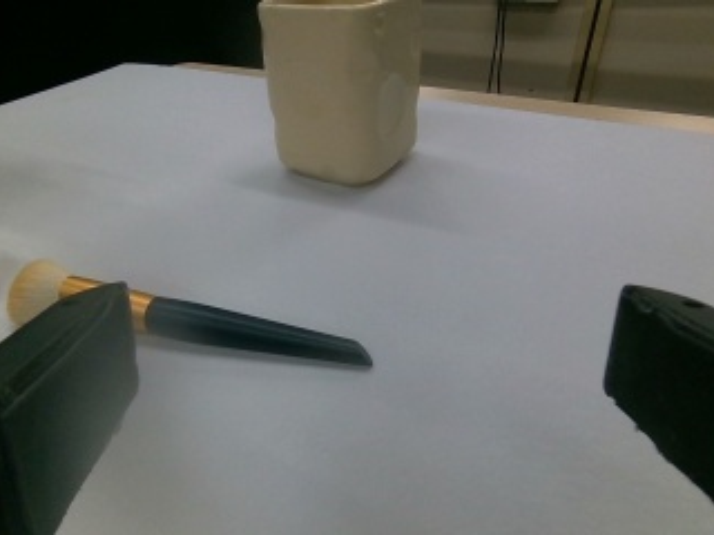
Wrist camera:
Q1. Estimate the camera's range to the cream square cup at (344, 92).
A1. 27.8 cm from the camera.

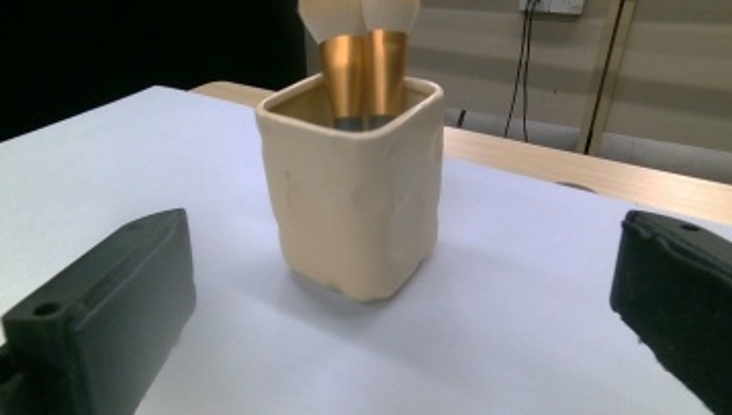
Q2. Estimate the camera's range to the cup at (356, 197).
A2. 21.0 cm from the camera.

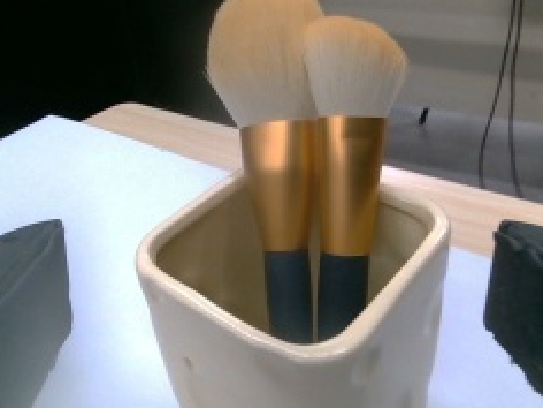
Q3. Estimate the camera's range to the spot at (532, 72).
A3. 126.6 cm from the camera.

